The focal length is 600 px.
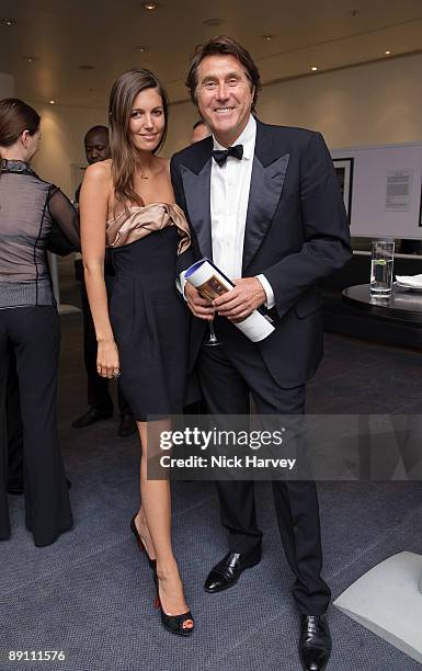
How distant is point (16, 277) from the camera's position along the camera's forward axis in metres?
2.19

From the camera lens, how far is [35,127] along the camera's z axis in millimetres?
2238

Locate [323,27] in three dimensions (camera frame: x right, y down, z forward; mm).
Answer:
(1321, -3597, 6988)

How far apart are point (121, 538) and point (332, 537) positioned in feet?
2.72

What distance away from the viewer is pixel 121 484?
2.83 m

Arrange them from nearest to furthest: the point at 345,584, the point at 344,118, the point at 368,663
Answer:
the point at 368,663, the point at 345,584, the point at 344,118

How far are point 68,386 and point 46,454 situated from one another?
2.16 meters

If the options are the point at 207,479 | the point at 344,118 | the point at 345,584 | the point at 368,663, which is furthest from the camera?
the point at 344,118

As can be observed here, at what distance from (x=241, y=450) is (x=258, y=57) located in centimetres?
771

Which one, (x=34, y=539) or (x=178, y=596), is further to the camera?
(x=34, y=539)

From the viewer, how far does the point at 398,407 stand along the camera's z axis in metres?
3.82

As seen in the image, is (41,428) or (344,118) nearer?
(41,428)

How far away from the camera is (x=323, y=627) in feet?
5.68

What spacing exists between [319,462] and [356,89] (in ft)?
24.4

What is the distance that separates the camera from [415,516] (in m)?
2.48

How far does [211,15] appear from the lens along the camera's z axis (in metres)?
6.58

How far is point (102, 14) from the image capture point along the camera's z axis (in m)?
6.53

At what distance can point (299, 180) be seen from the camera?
1.59 m

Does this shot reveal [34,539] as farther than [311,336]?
Yes

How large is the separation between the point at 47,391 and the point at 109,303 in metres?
0.66

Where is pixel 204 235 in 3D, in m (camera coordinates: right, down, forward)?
(-0.02, -0.28, 1.69)

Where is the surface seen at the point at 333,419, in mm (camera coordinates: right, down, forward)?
(752, 514, 3658)

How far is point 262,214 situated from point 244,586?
4.10ft
